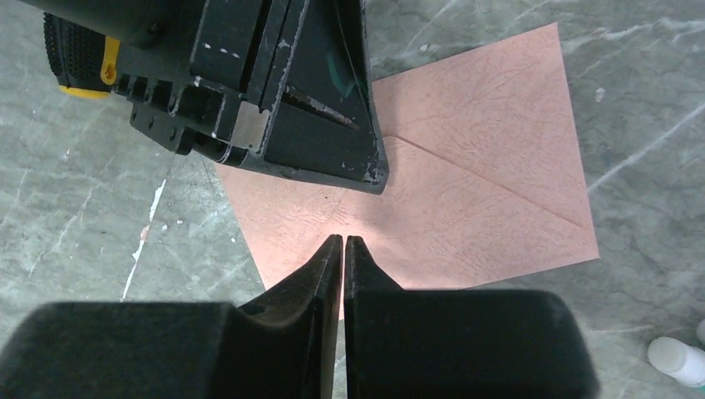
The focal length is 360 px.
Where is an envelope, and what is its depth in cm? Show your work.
Location: (478, 219)
Edge pixels: (238, 219), (577, 140)
Span in pixels = sqrt((577 - 238)**2 + (219 - 140)**2) = 348 px
Physical span ~ 16.4 cm
Depth = focal length * physical span / span in pixels = 360 * 16.4 / 348 = 17.0 cm
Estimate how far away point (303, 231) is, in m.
0.180
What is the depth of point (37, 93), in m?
0.171
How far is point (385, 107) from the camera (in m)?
0.162
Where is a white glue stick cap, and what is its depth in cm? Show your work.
Location: (677, 359)
Edge pixels: (672, 376), (685, 344)
Span in pixels = sqrt((685 - 672)**2 + (376 - 344)**2) = 35 px
Physical span ~ 1.7 cm
Depth = focal length * physical span / span in pixels = 360 * 1.7 / 35 = 17.5 cm
